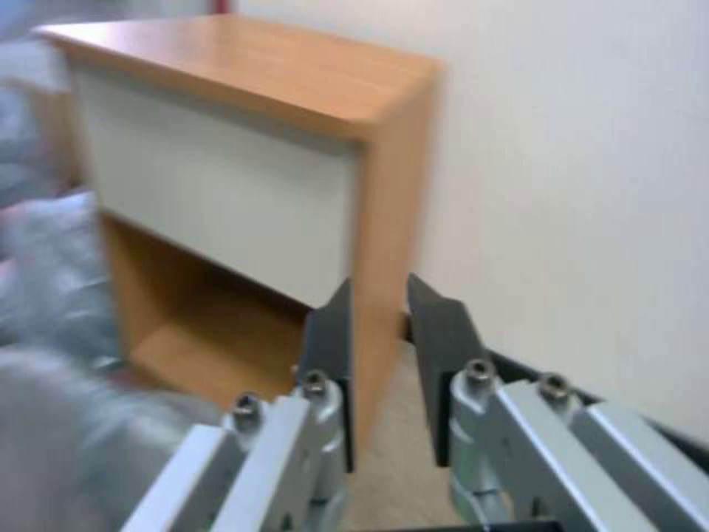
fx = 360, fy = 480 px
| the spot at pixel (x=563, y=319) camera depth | 65.3 centimeters. |
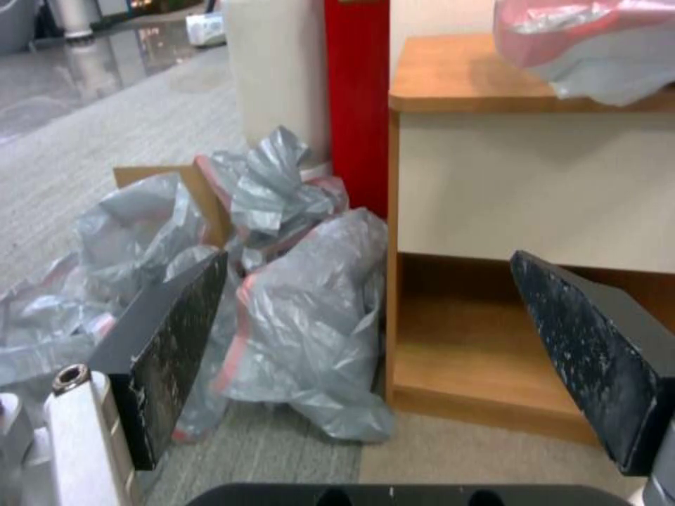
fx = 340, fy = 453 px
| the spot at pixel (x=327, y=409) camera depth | 55.0 centimeters. |
